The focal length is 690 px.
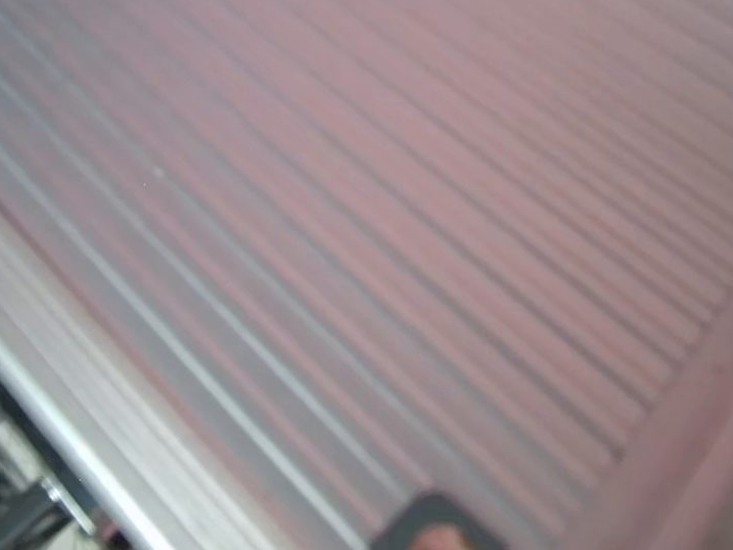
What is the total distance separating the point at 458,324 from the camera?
0.236ft

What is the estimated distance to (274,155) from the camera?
0.077 m

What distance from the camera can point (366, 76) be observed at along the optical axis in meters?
0.082

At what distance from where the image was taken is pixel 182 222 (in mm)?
73

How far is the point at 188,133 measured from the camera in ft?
0.252

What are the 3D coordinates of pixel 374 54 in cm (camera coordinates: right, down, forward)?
(0.1, -2.5, 8.4)

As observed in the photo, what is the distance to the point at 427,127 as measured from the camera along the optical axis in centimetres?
8.1

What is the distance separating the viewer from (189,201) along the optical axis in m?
0.074

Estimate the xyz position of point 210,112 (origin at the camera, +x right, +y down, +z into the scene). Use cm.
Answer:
(-1.8, -1.8, 7.8)

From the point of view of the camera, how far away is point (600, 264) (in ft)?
0.251

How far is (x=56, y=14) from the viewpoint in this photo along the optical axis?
0.081 meters

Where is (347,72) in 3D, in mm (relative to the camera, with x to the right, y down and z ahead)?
(-3, -23, 82)
